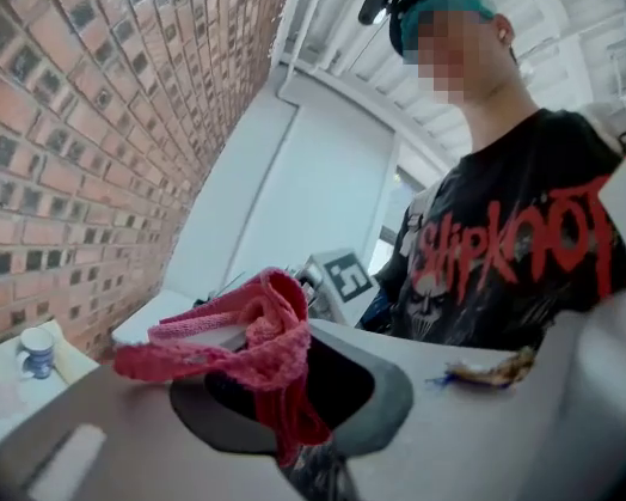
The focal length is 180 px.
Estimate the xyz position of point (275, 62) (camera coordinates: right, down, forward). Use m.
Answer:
(-0.290, -1.514, 0.986)

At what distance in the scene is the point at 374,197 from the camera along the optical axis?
1475 mm

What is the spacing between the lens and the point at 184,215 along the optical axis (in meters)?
0.923

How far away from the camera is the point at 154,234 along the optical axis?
66.1 cm

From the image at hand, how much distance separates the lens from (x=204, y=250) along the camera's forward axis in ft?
3.432

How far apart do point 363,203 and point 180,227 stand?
1.359m

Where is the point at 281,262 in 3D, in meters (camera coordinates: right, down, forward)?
(-0.217, 0.084, 1.230)

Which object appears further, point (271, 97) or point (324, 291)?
point (271, 97)

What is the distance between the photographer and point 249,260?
1150 mm

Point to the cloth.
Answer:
(256, 336)

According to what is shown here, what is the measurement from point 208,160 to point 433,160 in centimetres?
220.1

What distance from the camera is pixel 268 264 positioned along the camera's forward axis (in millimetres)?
1198

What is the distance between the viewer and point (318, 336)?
3.52 inches

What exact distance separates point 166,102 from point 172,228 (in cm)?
68.6

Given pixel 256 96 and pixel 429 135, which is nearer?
pixel 256 96

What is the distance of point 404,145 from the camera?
1579 mm

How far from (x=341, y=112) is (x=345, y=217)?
37.45 inches

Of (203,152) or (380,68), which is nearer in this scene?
(203,152)
